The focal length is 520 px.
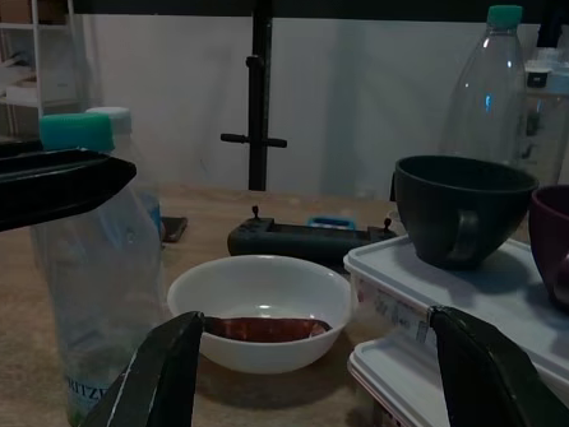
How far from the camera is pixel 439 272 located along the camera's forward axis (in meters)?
0.370

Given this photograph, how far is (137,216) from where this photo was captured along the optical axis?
0.821 ft

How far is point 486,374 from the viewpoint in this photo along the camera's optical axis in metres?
0.084

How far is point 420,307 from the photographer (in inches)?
13.04

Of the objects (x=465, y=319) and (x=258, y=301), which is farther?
(x=258, y=301)

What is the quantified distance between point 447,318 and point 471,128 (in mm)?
467

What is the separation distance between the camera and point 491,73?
516mm

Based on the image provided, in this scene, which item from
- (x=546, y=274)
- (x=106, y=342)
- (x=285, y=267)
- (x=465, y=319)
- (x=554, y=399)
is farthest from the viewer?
(x=285, y=267)

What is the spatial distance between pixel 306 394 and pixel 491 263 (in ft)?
0.554

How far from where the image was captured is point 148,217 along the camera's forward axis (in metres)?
0.262

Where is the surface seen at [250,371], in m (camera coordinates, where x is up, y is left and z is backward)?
(-0.118, 0.026, -0.381)

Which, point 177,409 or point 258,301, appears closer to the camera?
point 177,409

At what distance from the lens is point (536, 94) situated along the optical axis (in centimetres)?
60.6

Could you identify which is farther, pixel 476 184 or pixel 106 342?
pixel 476 184

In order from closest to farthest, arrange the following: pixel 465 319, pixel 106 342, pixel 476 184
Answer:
pixel 465 319 → pixel 106 342 → pixel 476 184

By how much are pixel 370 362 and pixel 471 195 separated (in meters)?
0.127

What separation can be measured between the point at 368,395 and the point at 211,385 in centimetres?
11.9

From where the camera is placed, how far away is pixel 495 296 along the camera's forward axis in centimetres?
33.8

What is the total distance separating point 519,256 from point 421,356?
0.391 feet

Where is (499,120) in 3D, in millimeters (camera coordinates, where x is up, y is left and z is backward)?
(92, -212, -521)

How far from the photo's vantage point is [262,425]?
1.149ft

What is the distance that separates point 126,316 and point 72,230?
0.180ft

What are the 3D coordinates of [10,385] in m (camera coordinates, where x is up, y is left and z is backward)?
(-0.129, 0.206, -0.378)
